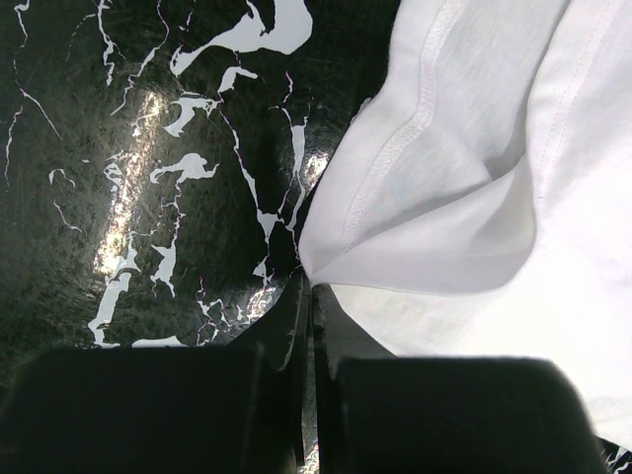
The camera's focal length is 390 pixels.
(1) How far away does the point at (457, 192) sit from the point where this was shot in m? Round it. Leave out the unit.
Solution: 0.16
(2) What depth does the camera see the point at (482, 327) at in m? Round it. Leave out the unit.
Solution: 0.18
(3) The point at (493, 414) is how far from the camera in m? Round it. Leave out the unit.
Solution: 0.03
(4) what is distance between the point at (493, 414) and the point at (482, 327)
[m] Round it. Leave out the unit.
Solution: 0.16
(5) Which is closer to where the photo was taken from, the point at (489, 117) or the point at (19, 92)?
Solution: point at (19, 92)
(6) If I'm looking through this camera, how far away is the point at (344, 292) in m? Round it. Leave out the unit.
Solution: 0.16
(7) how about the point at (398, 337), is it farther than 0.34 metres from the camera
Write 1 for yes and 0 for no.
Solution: 0
